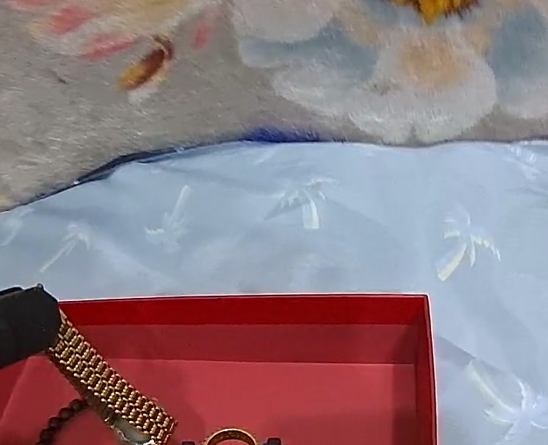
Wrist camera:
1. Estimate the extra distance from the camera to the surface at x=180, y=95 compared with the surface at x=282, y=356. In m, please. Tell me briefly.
0.112 metres farther.
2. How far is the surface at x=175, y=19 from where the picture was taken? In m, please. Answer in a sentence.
It's roughly 0.290 metres from the lens.
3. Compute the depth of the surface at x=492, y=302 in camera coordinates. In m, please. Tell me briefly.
Roughly 0.222 metres from the viewpoint.
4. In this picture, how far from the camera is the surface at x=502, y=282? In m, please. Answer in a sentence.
It's about 0.228 metres away.
